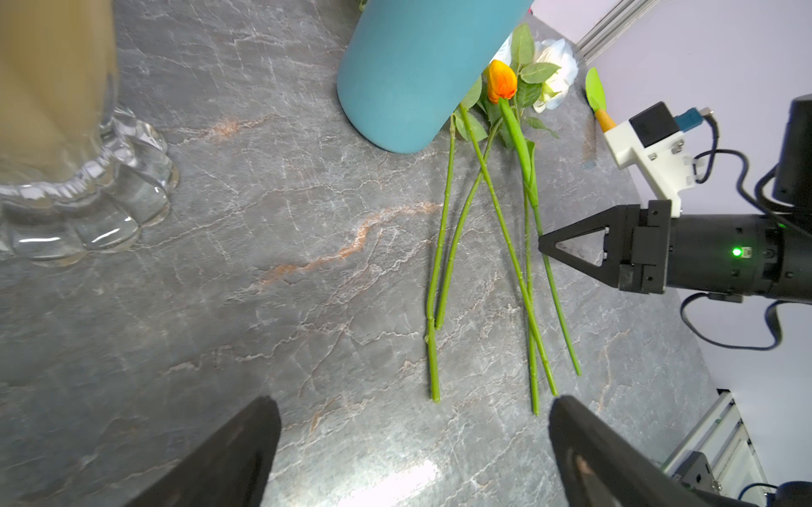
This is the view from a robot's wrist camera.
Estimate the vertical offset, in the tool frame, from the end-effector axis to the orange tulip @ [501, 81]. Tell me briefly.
Move 10 cm up.
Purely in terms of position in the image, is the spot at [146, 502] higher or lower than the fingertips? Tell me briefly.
The spot at [146, 502] is lower in the image.
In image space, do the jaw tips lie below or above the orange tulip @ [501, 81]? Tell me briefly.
In the shot, the jaw tips are below the orange tulip @ [501, 81].
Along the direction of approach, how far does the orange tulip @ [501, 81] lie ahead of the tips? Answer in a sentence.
In the gripper's forward direction, the gap from the tips to the orange tulip @ [501, 81] measures 29 cm.
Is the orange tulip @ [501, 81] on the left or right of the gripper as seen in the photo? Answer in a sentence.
The side of the gripper that the orange tulip @ [501, 81] is on is the right.
